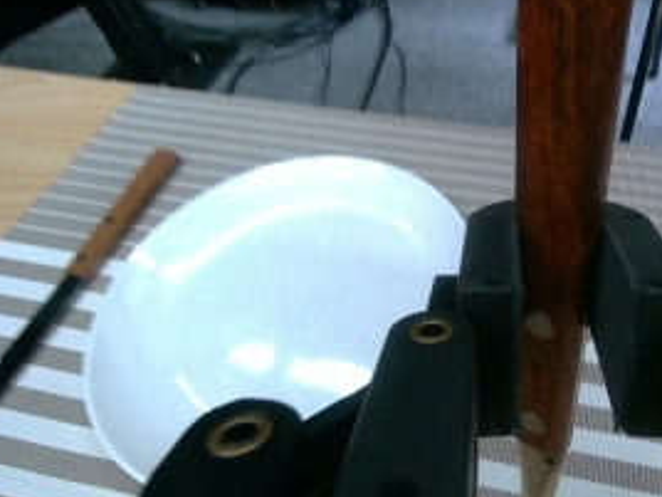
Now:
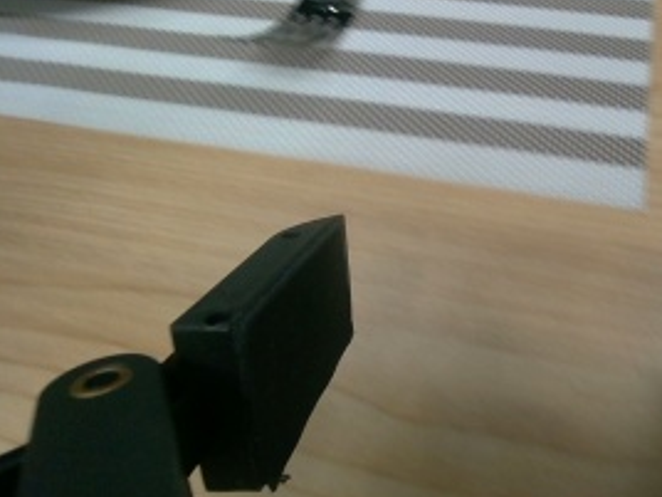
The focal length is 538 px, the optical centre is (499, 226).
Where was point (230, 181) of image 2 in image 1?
out of view
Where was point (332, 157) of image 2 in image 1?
out of view
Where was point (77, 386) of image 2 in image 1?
on the gripper
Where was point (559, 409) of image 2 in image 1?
out of view
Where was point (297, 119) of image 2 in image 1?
out of view
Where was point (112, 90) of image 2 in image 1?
out of view
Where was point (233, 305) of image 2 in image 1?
on the gripper
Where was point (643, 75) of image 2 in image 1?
out of view
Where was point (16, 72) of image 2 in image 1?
out of view
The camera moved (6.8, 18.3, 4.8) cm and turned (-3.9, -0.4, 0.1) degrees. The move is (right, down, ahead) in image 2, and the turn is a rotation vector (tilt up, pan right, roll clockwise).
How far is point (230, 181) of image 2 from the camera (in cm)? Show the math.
Same point in image 1: out of view, so can't triangulate
Estimated depth ~ 15.4 cm
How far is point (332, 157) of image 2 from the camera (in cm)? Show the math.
Same point in image 1: out of view, so can't triangulate
Estimated depth ~ 15.8 cm
